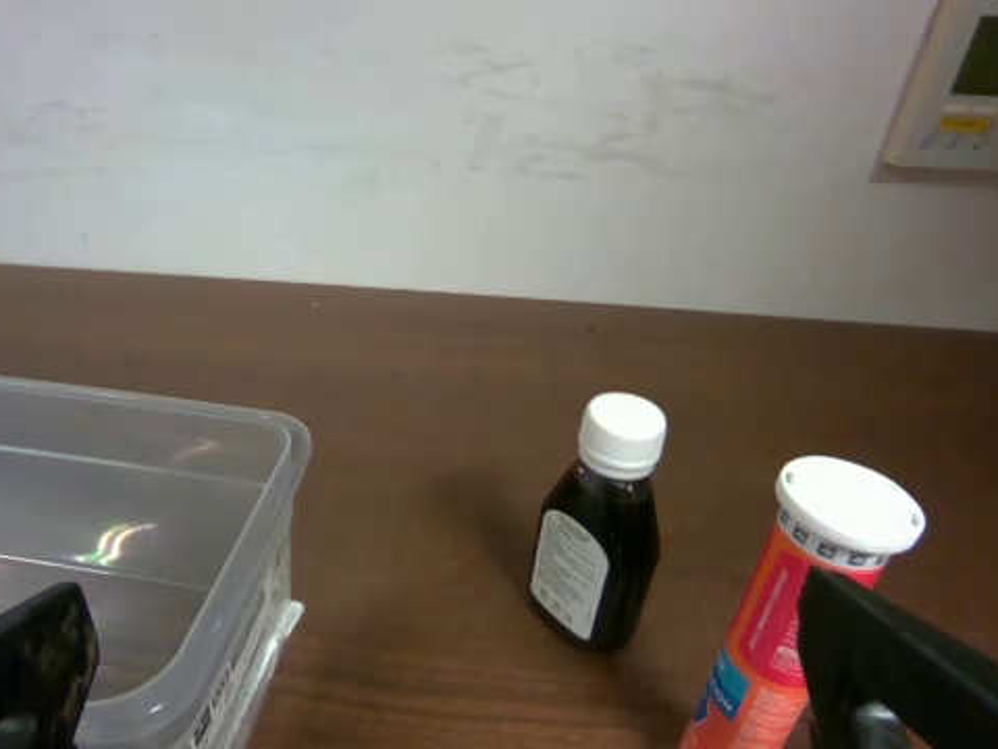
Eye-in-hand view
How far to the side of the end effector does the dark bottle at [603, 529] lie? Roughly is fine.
right by 7 cm

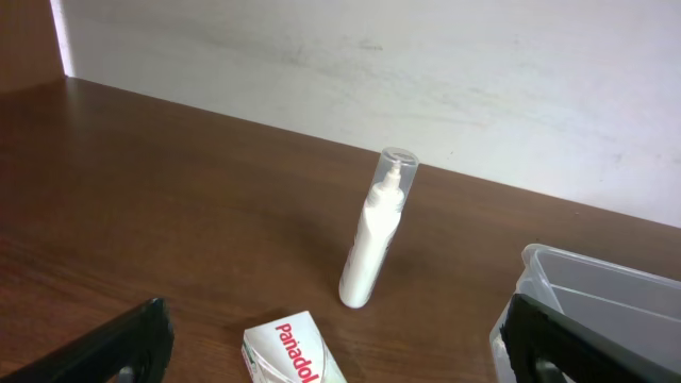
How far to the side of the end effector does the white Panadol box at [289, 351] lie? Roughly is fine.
left by 3 cm

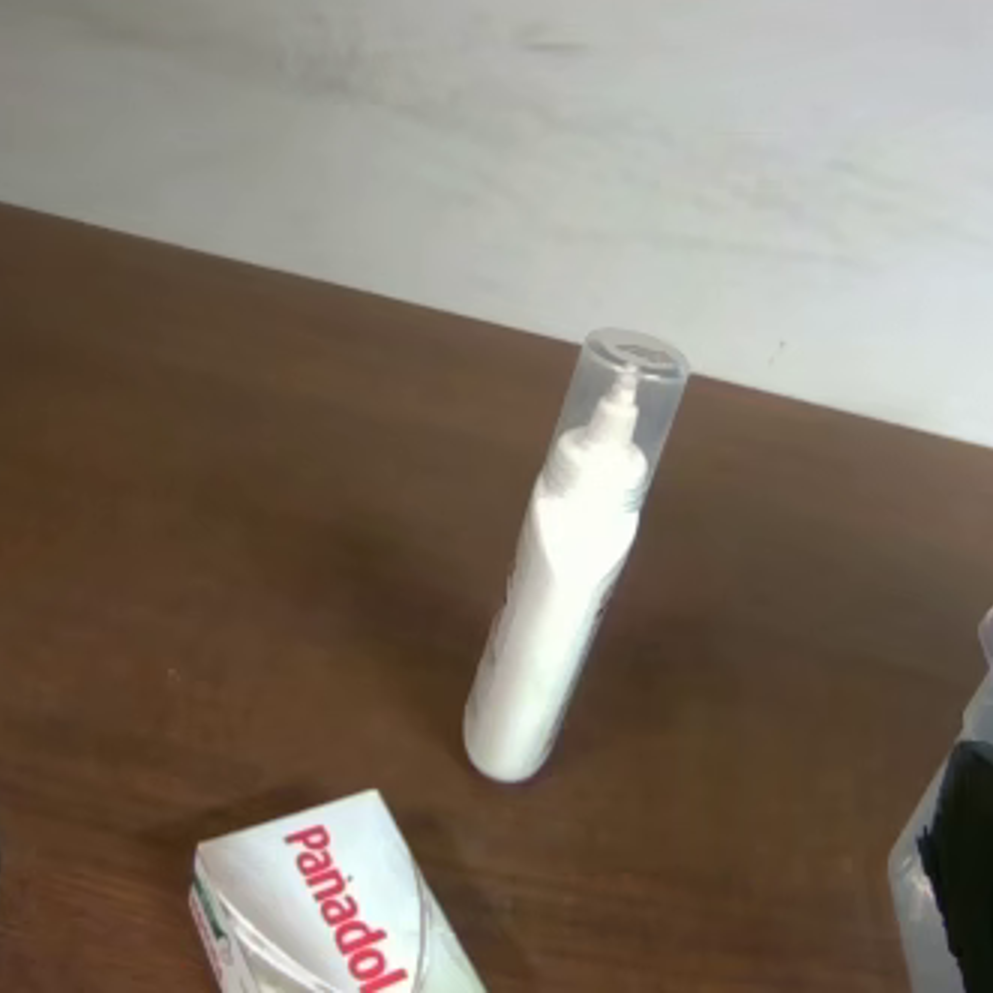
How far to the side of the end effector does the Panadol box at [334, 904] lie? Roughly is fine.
left by 3 cm

